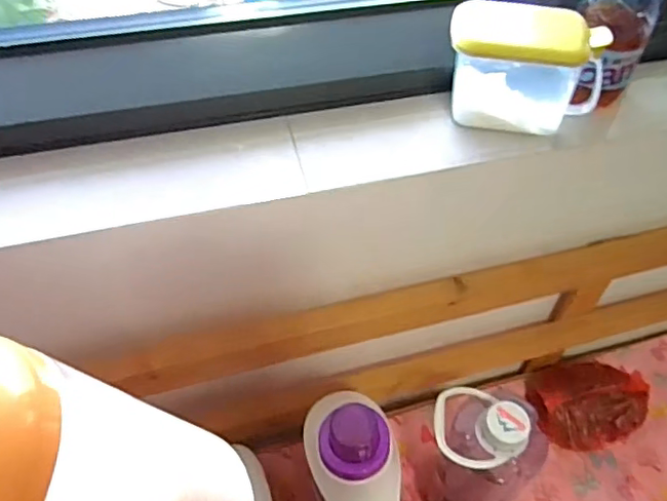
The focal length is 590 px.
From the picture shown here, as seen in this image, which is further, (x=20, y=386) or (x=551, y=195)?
(x=551, y=195)

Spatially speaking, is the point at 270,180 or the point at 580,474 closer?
the point at 270,180

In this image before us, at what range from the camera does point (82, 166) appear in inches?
19.43

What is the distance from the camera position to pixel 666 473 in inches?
30.00

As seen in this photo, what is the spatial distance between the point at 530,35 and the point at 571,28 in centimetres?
3.3

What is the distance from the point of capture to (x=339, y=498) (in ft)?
1.816

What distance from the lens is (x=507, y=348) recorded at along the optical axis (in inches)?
28.08

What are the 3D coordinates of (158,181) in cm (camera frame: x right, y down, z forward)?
(-14.0, -5.6, 48.5)

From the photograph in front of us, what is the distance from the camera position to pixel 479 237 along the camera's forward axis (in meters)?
0.577

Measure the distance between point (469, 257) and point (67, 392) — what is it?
0.426 meters

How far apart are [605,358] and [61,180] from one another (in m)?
0.744

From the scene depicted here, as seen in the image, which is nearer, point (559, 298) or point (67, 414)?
point (67, 414)

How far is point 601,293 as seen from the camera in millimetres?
694

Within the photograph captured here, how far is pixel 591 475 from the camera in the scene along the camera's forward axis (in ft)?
2.474

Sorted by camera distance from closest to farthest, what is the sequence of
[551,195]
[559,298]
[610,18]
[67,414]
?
[67,414], [610,18], [551,195], [559,298]

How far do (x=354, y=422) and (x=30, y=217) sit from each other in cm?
30.5

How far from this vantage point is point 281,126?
1.700ft

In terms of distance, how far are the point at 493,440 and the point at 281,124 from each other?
34.1 centimetres

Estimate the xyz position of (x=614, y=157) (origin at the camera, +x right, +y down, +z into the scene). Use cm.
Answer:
(25.9, -8.6, 53.4)

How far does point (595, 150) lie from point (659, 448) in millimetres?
487

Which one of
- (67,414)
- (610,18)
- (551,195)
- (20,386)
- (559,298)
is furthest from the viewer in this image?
(559,298)

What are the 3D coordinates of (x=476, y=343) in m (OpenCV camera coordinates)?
(0.172, 0.111, 0.700)

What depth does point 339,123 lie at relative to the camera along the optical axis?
519 millimetres
